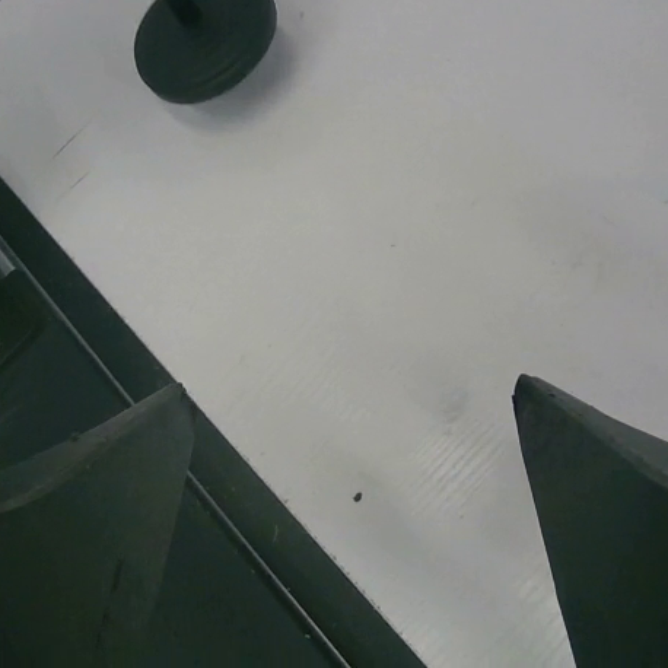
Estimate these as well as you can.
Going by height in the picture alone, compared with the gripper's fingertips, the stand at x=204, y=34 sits higher.
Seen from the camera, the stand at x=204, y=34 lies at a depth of 409 millimetres.
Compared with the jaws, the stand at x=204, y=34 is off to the left.
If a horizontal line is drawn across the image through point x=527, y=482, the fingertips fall above it.
